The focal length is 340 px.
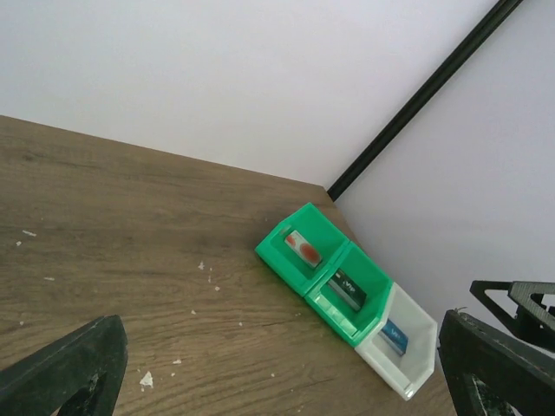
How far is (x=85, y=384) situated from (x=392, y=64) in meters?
0.85

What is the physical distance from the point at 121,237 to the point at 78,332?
0.46 m

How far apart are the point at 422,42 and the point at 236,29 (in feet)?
1.46

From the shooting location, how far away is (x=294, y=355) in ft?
1.73

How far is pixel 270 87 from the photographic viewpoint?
27.24 inches

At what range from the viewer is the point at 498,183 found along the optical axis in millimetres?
733

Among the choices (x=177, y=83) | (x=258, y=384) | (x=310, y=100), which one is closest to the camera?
(x=258, y=384)

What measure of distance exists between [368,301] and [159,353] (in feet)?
1.41

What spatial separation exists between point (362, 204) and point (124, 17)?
734mm

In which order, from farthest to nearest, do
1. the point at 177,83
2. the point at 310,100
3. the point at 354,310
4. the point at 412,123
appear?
the point at 412,123
the point at 310,100
the point at 354,310
the point at 177,83

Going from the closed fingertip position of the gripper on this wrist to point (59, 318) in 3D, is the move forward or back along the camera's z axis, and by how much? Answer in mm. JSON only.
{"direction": "forward", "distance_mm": 281}

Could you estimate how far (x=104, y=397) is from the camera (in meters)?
0.08

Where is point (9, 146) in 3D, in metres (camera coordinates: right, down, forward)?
(-0.400, -0.096, 0.495)

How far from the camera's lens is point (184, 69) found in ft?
1.94

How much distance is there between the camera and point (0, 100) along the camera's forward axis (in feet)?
1.69

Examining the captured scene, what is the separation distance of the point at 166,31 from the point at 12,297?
1.410 feet

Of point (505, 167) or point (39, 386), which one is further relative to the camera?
point (505, 167)

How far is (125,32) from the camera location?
51.2 centimetres

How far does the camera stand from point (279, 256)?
607 millimetres

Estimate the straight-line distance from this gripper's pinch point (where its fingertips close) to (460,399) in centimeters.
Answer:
4.8

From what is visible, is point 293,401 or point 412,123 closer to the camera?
point 293,401

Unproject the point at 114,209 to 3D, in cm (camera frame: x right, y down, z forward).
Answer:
(-25.9, -0.3, 52.4)

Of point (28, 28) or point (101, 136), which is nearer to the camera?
point (28, 28)

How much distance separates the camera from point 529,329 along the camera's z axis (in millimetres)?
355

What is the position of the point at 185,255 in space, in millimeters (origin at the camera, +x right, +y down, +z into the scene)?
(-153, 71, 543)

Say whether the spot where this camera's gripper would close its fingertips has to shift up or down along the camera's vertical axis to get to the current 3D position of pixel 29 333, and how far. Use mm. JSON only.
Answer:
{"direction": "down", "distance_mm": 93}

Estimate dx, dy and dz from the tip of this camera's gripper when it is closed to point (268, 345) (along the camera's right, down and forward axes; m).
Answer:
(-0.020, 0.169, 0.419)
